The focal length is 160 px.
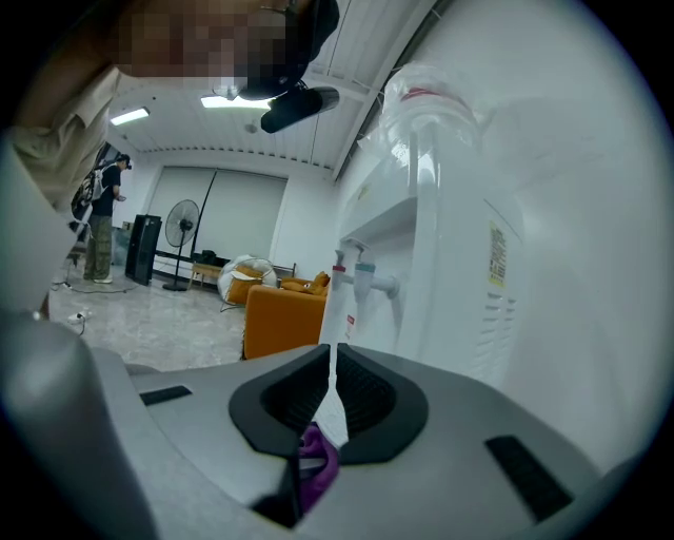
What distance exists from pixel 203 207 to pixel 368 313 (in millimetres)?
4115

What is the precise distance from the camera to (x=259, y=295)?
28.82 inches

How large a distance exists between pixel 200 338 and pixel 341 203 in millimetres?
2606

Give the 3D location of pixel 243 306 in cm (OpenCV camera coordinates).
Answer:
(-137.1, 56.5, 209.5)

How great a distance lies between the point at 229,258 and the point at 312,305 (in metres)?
2.987

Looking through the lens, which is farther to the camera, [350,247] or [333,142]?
[333,142]

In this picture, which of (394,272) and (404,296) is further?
(394,272)

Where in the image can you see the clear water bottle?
(416, 90)

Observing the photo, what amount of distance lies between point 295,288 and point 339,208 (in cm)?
167.3

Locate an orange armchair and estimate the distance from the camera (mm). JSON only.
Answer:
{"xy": [279, 317], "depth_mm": 756}

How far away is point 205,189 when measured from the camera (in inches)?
107.75

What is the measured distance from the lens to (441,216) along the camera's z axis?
4.33 inches

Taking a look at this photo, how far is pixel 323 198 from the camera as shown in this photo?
3156 mm

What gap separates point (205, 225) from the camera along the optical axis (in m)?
2.767

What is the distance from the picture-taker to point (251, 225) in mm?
2989

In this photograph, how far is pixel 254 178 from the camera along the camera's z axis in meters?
2.999

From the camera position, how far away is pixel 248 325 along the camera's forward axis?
2.367 feet

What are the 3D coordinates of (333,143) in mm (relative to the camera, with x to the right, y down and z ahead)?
(-84, -2173, 2400)
